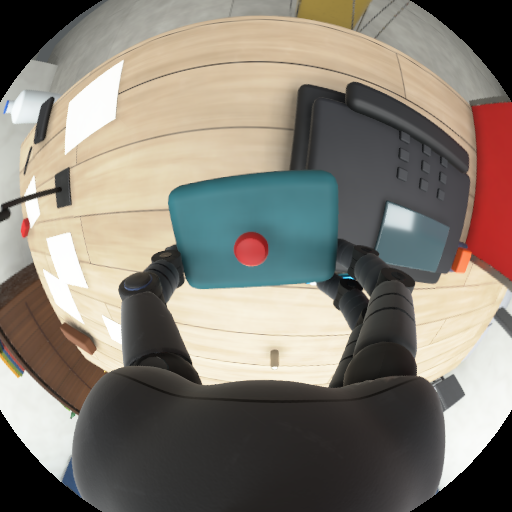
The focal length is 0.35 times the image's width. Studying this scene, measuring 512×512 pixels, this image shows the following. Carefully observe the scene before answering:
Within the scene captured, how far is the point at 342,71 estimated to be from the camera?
6.63 inches

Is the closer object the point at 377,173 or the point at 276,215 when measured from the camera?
the point at 276,215

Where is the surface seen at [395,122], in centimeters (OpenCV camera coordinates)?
(18.5, -17.7, 14.0)

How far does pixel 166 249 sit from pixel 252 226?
0.080m

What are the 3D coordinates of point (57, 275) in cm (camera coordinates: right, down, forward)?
(-83.0, 8.2, 41.6)

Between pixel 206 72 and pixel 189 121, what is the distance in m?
0.106

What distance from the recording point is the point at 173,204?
0.118 meters

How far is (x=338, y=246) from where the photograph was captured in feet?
0.437

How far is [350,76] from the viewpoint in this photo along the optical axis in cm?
17.1

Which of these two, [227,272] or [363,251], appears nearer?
[363,251]

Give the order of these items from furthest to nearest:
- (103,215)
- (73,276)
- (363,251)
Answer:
(73,276)
(103,215)
(363,251)

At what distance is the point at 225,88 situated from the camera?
204 mm

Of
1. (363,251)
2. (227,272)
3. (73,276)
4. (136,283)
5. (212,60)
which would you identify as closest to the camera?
(136,283)

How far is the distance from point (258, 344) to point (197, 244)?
0.371 meters

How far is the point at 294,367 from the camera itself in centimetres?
45.3

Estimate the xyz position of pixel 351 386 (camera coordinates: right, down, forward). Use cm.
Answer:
(2.4, 3.3, 3.2)

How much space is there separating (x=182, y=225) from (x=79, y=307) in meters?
0.793

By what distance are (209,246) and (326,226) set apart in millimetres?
85

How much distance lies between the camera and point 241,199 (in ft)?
0.376

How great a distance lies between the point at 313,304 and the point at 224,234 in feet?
0.967

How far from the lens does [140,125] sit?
22.9 cm

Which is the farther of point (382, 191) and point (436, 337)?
point (436, 337)

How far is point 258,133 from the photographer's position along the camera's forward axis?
9.33 inches
